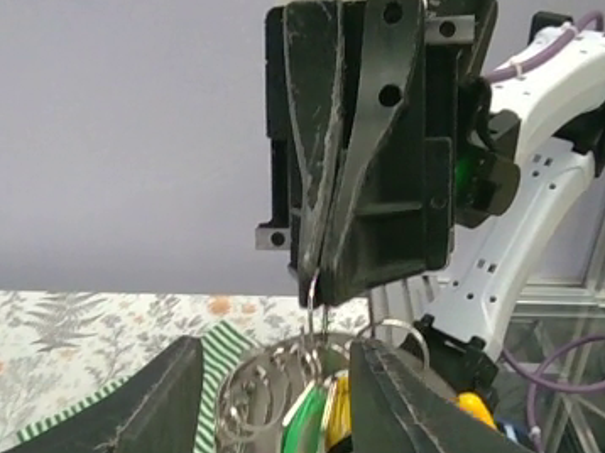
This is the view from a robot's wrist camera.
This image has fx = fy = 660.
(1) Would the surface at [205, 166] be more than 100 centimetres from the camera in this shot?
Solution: no
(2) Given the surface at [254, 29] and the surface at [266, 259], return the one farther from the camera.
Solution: the surface at [266, 259]
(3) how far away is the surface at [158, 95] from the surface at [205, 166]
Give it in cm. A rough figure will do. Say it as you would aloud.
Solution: ten centimetres
